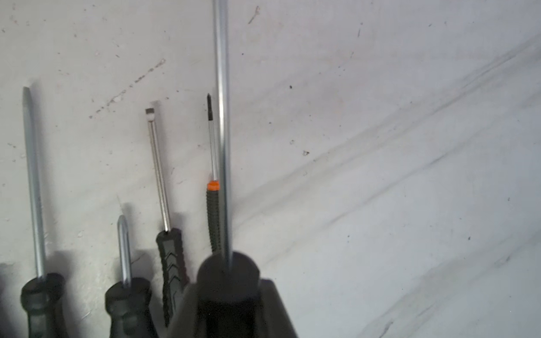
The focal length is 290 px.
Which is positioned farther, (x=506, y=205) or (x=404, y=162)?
(x=506, y=205)

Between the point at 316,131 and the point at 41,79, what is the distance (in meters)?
0.17

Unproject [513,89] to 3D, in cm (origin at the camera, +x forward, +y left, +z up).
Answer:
(24.6, -18.2, 5.9)

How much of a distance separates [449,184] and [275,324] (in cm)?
21.7

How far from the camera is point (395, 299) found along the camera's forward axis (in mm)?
243

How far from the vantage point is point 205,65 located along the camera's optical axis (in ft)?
0.56

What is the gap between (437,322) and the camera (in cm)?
25.9

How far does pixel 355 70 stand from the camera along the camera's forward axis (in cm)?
20.2

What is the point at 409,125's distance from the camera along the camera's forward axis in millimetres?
222

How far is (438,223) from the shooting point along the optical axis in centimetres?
24.4

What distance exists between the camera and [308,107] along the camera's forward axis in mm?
196

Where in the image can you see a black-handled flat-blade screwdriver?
[220, 82]

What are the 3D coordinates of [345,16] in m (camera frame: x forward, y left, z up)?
(0.193, -0.049, 0.095)

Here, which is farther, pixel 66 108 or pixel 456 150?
pixel 456 150

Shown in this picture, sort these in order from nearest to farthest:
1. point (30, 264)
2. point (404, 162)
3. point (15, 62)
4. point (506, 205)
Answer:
point (15, 62)
point (30, 264)
point (404, 162)
point (506, 205)

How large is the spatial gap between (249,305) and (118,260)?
0.13m

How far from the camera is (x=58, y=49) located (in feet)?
0.47

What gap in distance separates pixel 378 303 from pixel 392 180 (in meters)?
0.09
